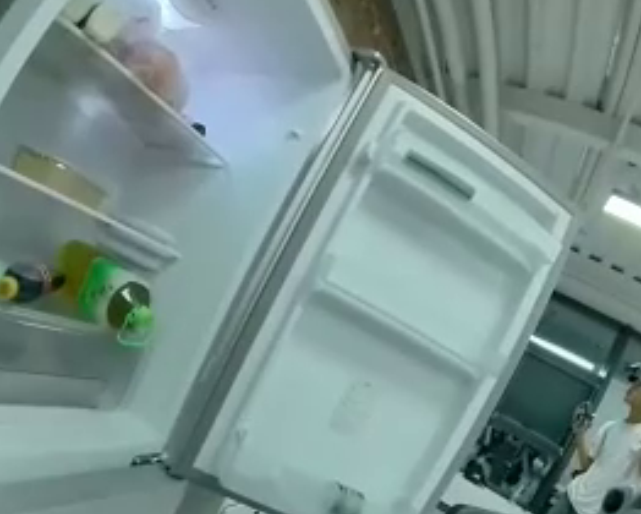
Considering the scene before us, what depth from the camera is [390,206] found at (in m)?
0.64

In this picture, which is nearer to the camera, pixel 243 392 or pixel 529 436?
pixel 243 392

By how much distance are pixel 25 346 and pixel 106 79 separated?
1.401 feet

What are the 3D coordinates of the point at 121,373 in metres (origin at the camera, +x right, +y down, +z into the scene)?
(-0.358, 0.191, 0.583)

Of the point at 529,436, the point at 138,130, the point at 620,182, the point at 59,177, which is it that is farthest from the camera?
the point at 529,436

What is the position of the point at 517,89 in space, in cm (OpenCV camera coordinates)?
(117.1, -107.3, 216.8)

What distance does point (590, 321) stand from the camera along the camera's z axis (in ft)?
10.42

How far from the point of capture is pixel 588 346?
122.78 inches

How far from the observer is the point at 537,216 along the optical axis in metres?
0.65

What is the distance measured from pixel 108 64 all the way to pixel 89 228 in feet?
1.30

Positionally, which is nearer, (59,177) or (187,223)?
(59,177)

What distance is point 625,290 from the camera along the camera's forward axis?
2857 mm

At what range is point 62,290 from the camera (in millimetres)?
625

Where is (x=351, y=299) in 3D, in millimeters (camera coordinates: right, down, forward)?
(48, 66, 581)

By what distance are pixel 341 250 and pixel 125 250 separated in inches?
17.93

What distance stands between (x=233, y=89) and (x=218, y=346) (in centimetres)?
54.3

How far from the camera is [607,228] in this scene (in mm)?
2575

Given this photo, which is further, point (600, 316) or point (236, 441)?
point (600, 316)

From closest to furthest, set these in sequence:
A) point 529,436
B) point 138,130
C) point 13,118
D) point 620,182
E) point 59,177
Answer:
point 59,177, point 13,118, point 138,130, point 620,182, point 529,436

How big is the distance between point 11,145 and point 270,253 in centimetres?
54.0

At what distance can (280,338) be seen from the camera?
555 mm

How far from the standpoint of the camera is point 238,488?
46.8 centimetres

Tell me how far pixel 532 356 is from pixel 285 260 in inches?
138.25
